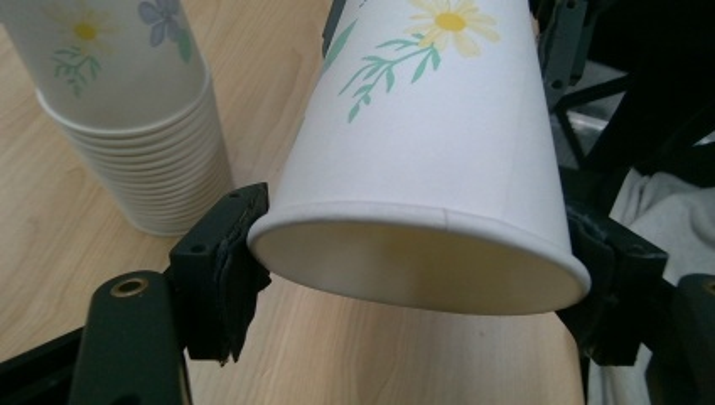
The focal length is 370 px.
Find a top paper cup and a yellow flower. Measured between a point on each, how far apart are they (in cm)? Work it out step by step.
Top paper cup: at (110, 54), depth ≈ 13.2 cm
Yellow flower: at (457, 21), depth ≈ 7.4 cm
Difference in the image plane ≈ 11.1 cm
Depth difference = 13.2 − 7.4 = 5.8 cm
Straight-line distance = √(difference in the image plane² + depth difference²) = √(11.1² + 5.8²) = 12.5 cm
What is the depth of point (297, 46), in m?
0.35
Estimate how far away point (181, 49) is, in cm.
15.2
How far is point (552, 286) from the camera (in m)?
0.07
